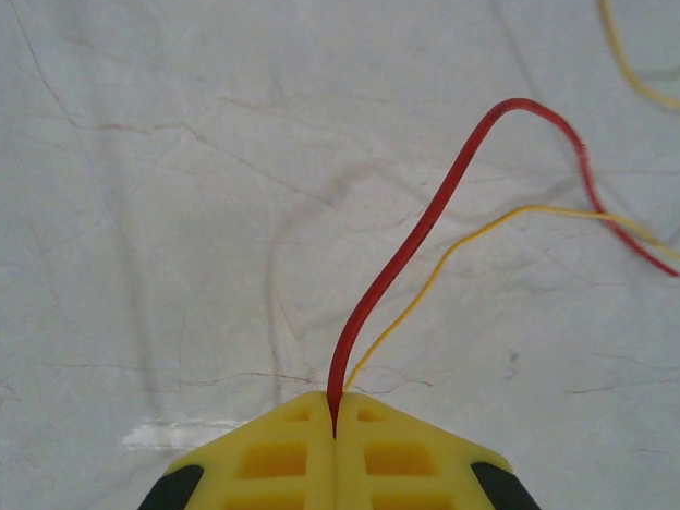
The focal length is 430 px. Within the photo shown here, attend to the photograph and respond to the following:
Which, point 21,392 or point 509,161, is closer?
point 21,392

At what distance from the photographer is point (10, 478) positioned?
0.138 m

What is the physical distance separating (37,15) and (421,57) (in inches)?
5.23

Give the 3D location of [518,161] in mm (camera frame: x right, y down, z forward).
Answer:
(75, -39, 181)

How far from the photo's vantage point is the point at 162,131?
0.145 meters

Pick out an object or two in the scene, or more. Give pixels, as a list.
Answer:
- red cable [425,228]

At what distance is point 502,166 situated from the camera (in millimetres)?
179

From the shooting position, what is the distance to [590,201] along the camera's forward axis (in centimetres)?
19.1

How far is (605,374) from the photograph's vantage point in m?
0.198

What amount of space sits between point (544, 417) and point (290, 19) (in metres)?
0.196

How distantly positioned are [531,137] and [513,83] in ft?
0.078

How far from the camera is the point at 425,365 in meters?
0.175

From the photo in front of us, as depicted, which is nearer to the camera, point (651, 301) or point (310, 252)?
point (310, 252)

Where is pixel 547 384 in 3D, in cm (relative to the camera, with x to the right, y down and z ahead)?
(9.2, 5.7, 19.0)

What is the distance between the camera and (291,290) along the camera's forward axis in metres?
0.159

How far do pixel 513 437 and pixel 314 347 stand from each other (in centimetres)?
10.0

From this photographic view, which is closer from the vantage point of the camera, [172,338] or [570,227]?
[172,338]

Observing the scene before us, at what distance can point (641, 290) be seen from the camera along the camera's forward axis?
0.201 m
